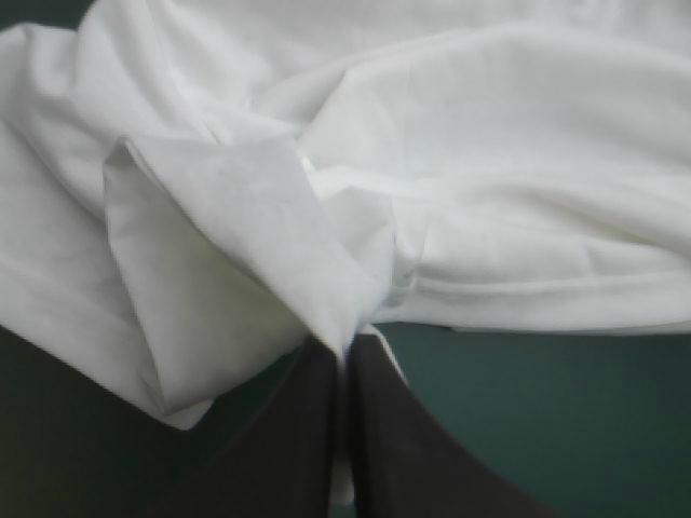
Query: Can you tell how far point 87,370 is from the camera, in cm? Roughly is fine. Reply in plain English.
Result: Point 87,370 sits about 19 centimeters away.
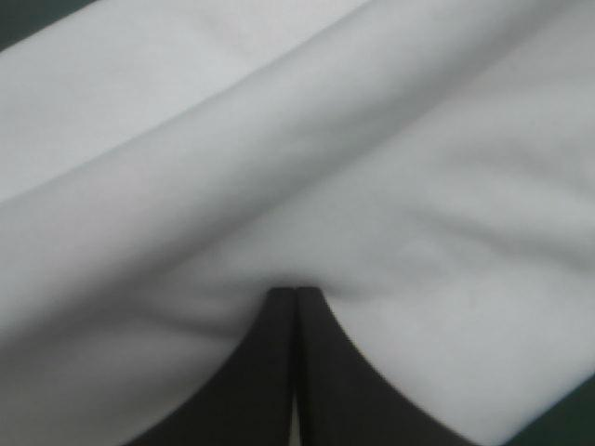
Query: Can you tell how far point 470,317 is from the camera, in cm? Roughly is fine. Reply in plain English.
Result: Point 470,317 sits about 13 centimeters away.
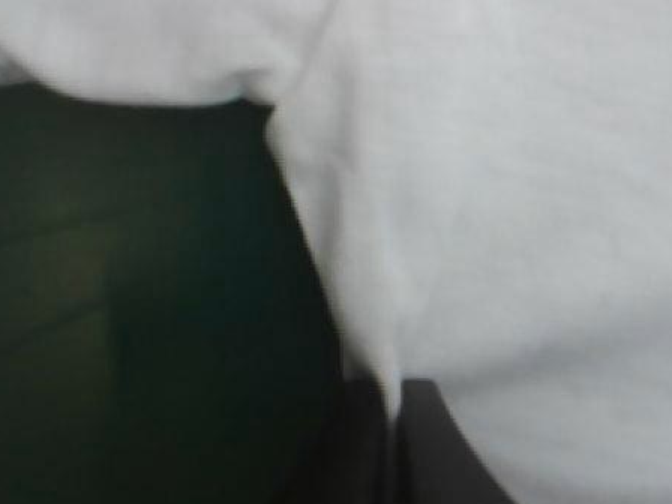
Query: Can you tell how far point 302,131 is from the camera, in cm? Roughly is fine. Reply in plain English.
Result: Point 302,131 sits about 11 centimeters away.
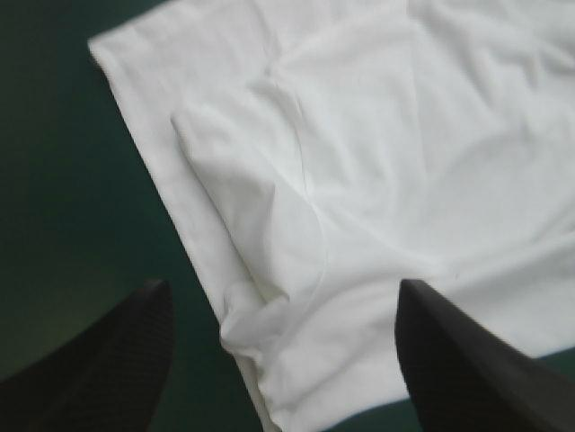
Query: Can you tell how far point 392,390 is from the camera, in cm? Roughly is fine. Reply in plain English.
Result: Point 392,390 sits about 32 centimeters away.
